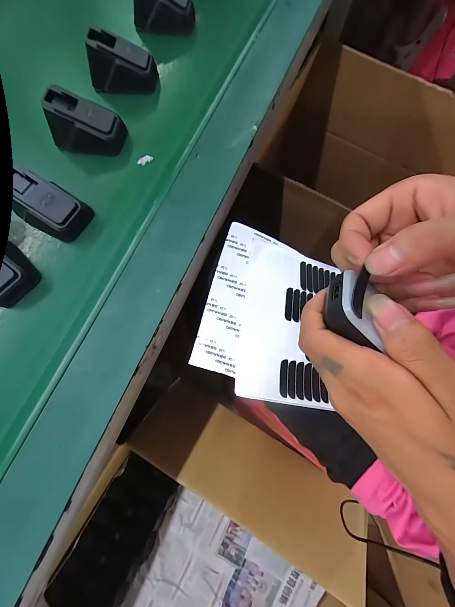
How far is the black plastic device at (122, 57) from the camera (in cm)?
28.1
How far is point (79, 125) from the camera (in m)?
0.239
